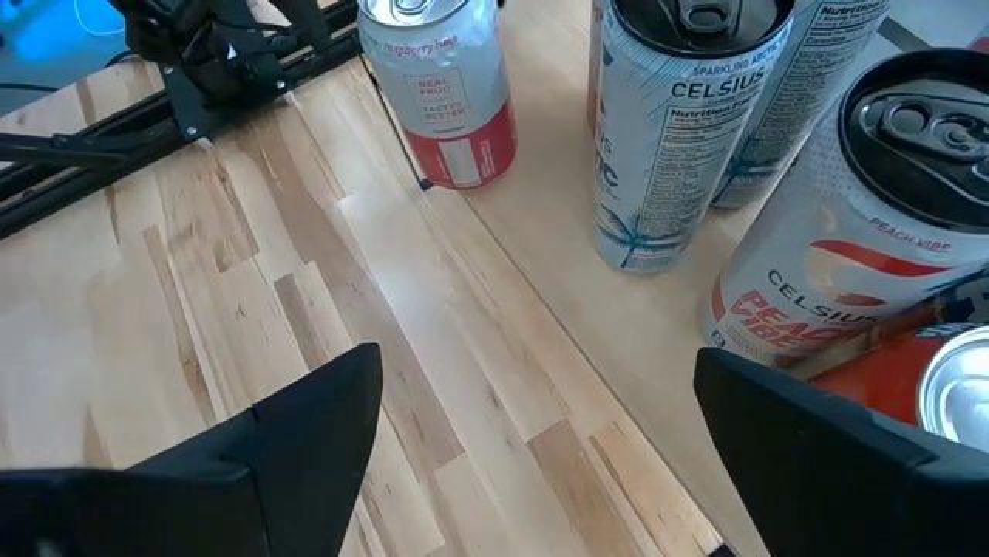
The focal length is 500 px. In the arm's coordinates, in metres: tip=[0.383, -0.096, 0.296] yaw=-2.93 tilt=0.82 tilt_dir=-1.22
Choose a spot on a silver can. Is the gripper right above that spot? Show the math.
Silver can: at (691, 51)
Spot straight below the gripper: (576, 474)
Gap right in the picture ≈ 0.044 m
Gap up in the picture ≈ 0.089 m
Picture right, in the arm's axes = (cos(yaw), sin(yaw)) = (cos(-2.93), sin(-2.93)) = (-0.978, -0.210)
Picture up, in the arm's axes = (-sin(yaw), cos(yaw)) = (0.210, -0.978)
Move = gap right · picture right + gap up · picture up = 0.044 · (-0.978, -0.210) + 0.089 · (0.210, -0.978) = (-0.024, -0.096) m
New position = tip + move = (0.383, -0.096) + (-0.024, -0.096) = (0.359, -0.192) m
Distance to move = √((-0.024)² + (-0.096)²) = 0.099 m
Lined up (within 0.02 m)? 0.099 ≥ 0.02, so no
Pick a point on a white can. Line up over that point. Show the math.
White can: at (430, 39)
Spot straight below the gripper: (576, 474)
Gap right in the picture ≈ -0.047 m
Gap up in the picture ≈ 0.150 m
Picture right, in the arm's axes = (cos(yaw), sin(yaw)) = (cos(-2.93), sin(-2.93)) = (-0.978, -0.210)
Picture up, in the arm's axes = (-sin(yaw), cos(yaw)) = (0.210, -0.978)
Move = gap right · picture right + gap up · picture up = -0.047 · (-0.978, -0.210) + 0.150 · (0.210, -0.978) = (0.077, -0.137) m
New position = tip + move = (0.383, -0.096) + (0.077, -0.137) = (0.460, -0.233) m
Distance to move = √(0.077² + (-0.137)²) = 0.157 m
Lined up before moving (within 0.02 m)? 0.157 ≥ 0.02, so no
